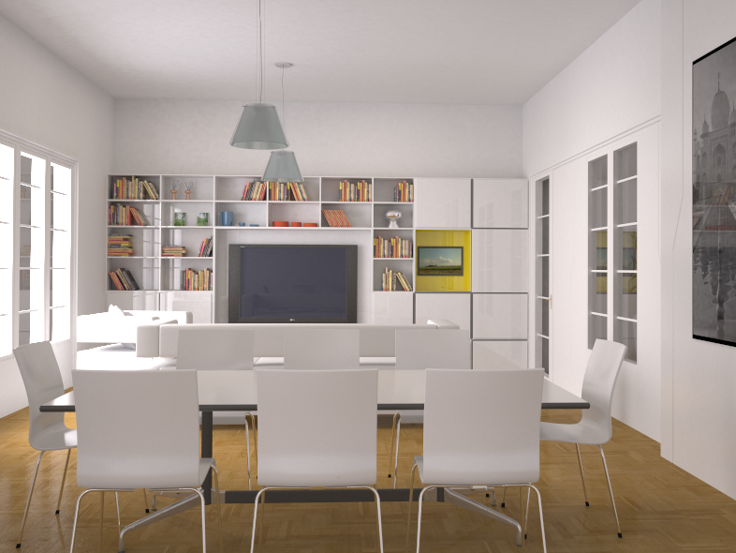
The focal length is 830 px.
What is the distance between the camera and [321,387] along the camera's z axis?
324cm

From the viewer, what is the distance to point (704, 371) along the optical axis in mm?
5126

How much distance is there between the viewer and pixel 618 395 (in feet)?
23.7

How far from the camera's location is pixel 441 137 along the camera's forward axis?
1100cm

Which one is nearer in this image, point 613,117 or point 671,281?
point 671,281

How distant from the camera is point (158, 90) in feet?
33.8

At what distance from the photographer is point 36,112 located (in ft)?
26.4

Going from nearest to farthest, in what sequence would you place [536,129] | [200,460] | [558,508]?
[200,460], [558,508], [536,129]

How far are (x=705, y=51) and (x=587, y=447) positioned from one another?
9.52ft

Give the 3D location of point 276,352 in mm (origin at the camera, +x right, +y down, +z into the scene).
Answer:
(-738, 617, 6768)

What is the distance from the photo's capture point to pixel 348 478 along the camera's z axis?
3312 mm

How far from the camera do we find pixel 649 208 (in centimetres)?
648

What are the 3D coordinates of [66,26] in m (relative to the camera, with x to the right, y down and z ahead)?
(-2.74, -2.28, 7.60)

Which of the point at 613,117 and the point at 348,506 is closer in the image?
the point at 348,506

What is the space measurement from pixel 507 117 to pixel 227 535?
8.10 metres

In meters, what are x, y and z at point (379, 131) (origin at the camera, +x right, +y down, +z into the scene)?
(0.16, -1.92, 10.97)

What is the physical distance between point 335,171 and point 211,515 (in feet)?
23.0

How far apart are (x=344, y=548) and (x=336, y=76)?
6.56 m

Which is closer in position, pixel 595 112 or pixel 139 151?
pixel 595 112

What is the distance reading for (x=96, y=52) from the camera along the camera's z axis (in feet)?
27.8

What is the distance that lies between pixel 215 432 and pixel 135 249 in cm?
475

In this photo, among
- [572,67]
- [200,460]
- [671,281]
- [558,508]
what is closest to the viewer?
[200,460]

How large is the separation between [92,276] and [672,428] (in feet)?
22.8
